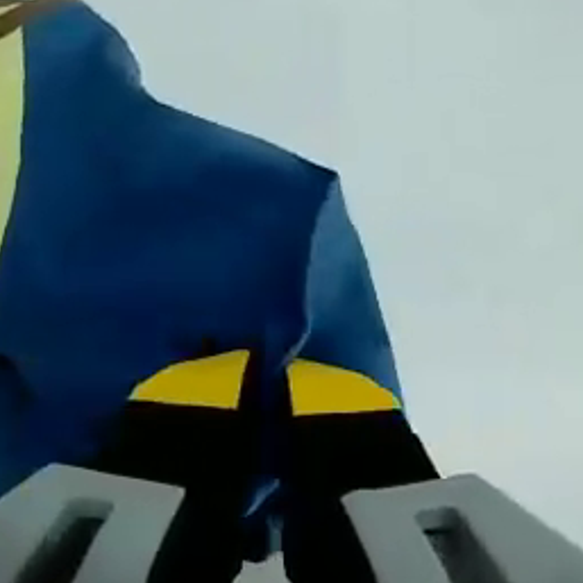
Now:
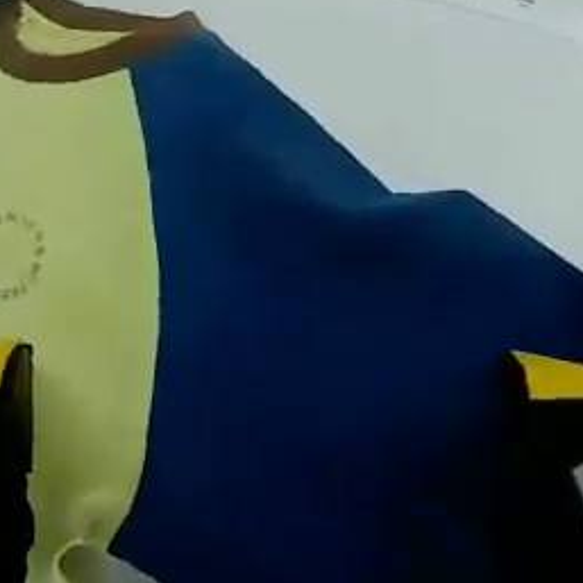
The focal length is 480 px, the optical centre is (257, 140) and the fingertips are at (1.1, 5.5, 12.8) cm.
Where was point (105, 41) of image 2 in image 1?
out of view
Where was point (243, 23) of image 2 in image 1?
out of view
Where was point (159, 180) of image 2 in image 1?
[32, 107]
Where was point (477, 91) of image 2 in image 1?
[293, 21]
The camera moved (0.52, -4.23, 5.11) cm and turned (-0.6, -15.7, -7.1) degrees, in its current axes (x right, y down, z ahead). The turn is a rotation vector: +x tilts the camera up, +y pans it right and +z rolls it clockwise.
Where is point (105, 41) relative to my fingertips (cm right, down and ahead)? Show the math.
Same point in image 1: out of view, so can't triangulate
Estimated depth ≈ 23.0 cm
Right of the camera ≈ -7.7 cm
Down from the camera ≈ -5.0 cm
From the fingertips = (right, down, depth) − fingertips = (-7.7, -5.0, 23.0) − (1.1, 5.5, 12.8) = (-8.8, -10.5, 10.2) cm
Would the fingertips close on that exact spot? no
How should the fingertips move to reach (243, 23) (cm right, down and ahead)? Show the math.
Same point in image 1: out of view, so can't triangulate
Estimated depth ≈ 24.2 cm
Right of the camera = (x − centre x) × depth / focal length = (243 − 257) × 24.2 / 480 = -0.7 cm
Down from the camera = (y − centre y) × depth / focal length = (23 − 140) × 24.2 / 480 = -5.9 cm
From the fingertips = (right, down, depth) − fingertips = (-0.7, -5.9, 24.2) − (1.1, 5.5, 12.8) = (-1.8, -11.4, 11.4) cm
Would the fingertips close on that exact spot? no
